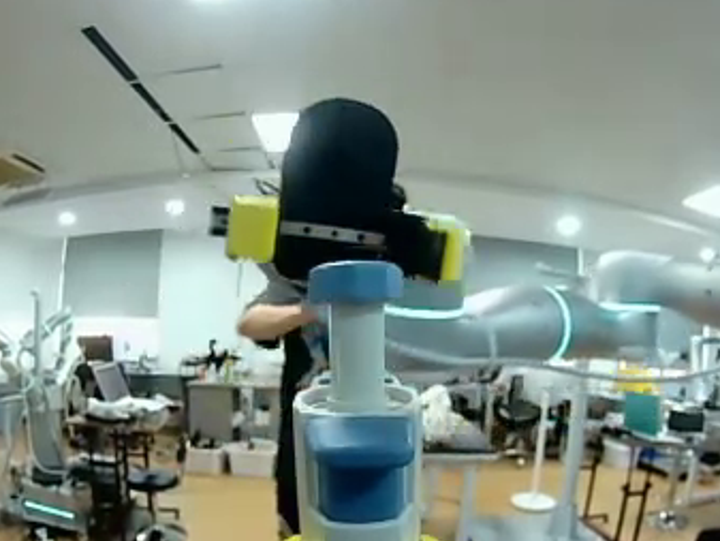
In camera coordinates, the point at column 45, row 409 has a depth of 86 inches.
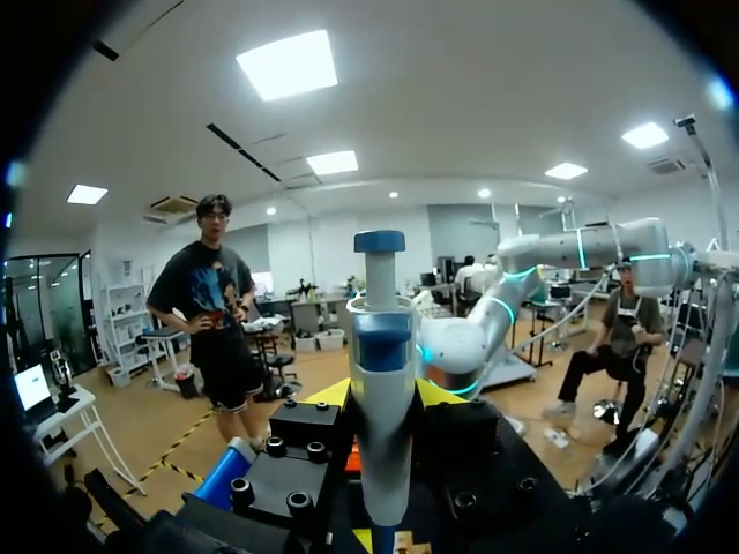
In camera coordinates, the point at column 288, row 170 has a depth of 111 inches.
